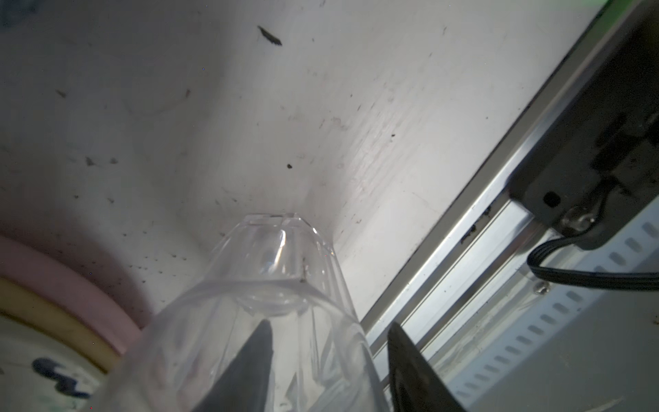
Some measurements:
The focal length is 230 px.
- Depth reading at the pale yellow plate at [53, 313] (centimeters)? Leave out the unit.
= 8.6
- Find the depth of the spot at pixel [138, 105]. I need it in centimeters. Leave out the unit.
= 9.3
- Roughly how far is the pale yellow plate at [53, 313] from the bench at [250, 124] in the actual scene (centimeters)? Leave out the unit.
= 9.9
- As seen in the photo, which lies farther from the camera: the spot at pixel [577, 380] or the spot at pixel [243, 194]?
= spot at pixel [577, 380]
